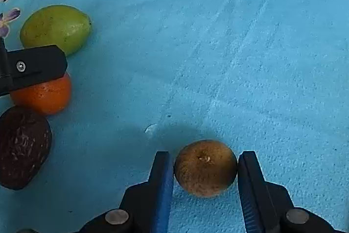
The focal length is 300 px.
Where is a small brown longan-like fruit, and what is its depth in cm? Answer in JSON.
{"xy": [205, 168], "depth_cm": 11.8}
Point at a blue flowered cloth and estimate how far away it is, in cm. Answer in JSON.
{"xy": [278, 40], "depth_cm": 17.7}
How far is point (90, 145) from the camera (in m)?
0.149
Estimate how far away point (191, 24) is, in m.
0.193
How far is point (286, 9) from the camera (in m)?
0.193
